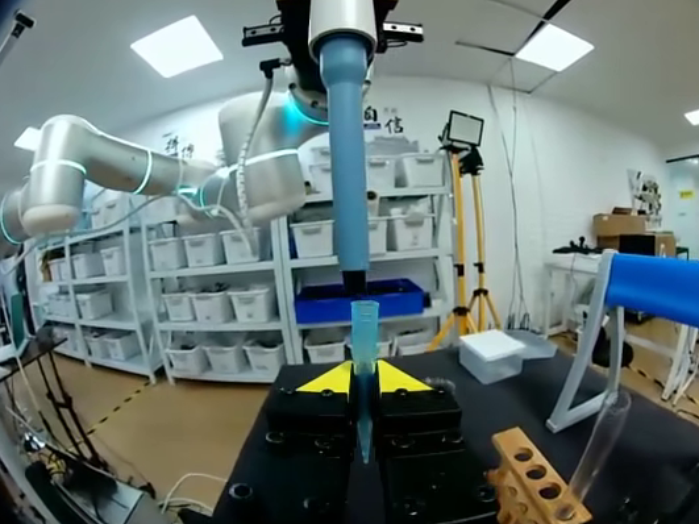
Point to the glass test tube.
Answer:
(598, 446)

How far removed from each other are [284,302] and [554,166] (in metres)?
2.972

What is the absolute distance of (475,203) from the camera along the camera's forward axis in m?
1.879

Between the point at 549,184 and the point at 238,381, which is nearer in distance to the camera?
the point at 238,381

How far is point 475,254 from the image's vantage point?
229.5 cm

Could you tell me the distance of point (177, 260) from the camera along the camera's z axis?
181.4cm

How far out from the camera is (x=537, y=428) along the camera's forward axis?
0.966 feet

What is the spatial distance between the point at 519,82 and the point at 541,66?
1.261ft

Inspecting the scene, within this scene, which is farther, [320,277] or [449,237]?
[320,277]

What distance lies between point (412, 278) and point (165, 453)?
229.4 centimetres

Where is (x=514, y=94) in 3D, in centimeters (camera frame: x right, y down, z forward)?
(174.3, -182.8, 220.6)

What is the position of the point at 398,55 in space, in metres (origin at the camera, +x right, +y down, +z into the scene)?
(0.389, -1.775, 1.885)

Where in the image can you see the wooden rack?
(532,486)

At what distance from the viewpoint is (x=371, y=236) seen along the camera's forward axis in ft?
5.657

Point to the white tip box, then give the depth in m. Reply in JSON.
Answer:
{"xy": [492, 352], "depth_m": 0.473}

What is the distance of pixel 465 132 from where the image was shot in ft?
5.029

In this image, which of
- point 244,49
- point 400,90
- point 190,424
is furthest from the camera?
point 400,90

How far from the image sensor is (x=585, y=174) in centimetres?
226.6

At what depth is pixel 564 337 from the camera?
2023mm

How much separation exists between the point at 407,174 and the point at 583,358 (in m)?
1.672
